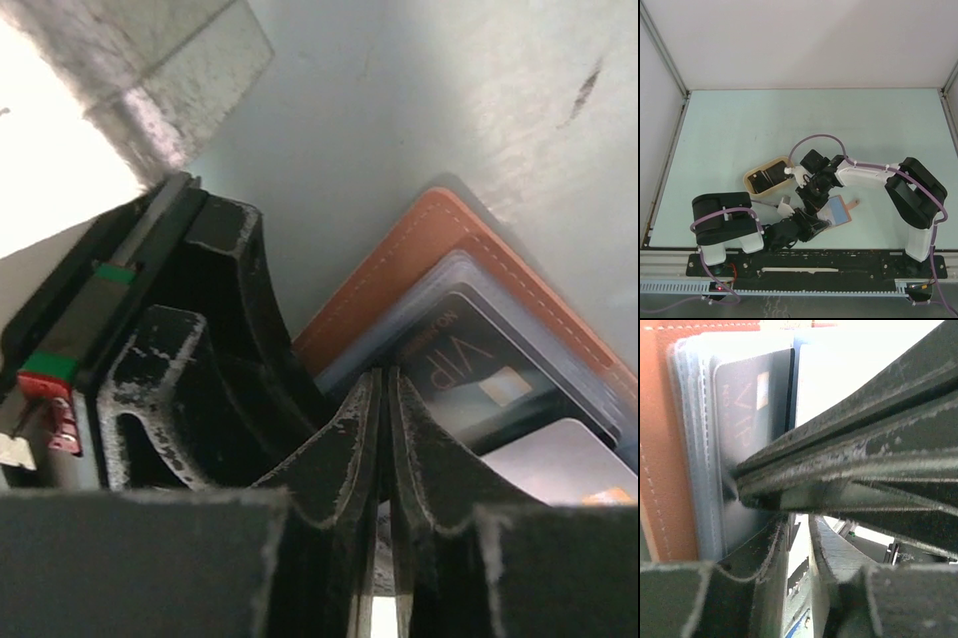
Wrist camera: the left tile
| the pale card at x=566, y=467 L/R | right |
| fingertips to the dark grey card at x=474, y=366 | 2.5 centimeters |
